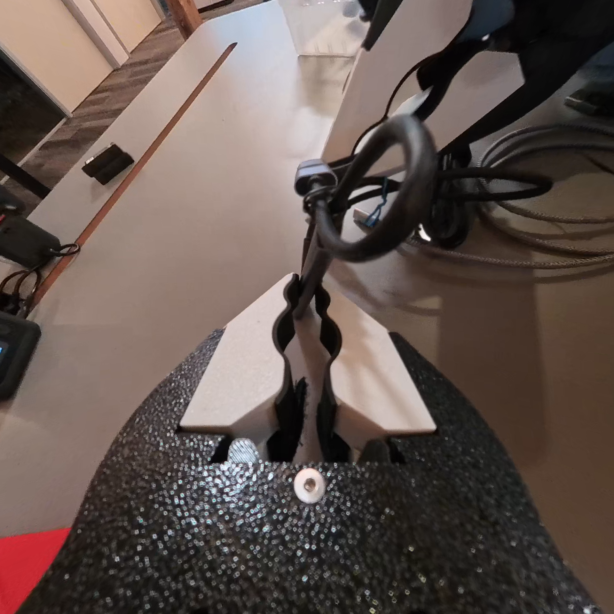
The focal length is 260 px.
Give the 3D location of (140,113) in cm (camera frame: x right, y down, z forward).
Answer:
(-28.6, -33.3, 44.4)

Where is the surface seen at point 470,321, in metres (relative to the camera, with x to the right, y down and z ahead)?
(0.097, 0.009, 0.152)

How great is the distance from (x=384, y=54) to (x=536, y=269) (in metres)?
0.142

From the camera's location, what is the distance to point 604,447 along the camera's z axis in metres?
0.113

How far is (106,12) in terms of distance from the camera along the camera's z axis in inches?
118.28

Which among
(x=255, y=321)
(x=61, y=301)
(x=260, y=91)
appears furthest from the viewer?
(x=260, y=91)

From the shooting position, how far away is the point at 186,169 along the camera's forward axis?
0.320 meters

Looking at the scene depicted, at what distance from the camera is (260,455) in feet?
0.491

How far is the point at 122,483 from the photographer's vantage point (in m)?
0.053

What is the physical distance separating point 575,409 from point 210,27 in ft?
2.761

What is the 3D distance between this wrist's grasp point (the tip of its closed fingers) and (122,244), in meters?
0.251

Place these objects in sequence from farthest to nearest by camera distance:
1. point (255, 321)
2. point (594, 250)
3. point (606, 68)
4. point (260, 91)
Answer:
point (260, 91), point (606, 68), point (594, 250), point (255, 321)

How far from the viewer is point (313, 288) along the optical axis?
4.93 inches

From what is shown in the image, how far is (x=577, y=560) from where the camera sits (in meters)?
0.101

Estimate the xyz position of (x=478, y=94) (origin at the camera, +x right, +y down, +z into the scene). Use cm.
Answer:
(7.8, -9.7, 11.7)

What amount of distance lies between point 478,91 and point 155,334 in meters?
0.257

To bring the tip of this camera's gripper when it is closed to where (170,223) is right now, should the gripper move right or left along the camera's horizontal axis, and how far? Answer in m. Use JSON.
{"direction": "left", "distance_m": 0.148}

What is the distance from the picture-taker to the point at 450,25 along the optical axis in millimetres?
101

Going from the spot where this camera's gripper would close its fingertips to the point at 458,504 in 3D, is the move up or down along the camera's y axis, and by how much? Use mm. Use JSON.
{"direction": "down", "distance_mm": 52}

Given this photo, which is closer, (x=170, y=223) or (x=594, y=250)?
(x=594, y=250)

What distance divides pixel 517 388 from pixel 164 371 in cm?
22.5

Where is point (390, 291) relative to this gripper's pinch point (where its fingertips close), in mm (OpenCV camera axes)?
(57, 5, 22)

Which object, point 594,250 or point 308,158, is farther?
point 308,158

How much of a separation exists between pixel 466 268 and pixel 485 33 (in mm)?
113

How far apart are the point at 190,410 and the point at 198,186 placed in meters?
0.296

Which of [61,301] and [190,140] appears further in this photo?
[190,140]

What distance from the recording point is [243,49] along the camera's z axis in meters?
0.444
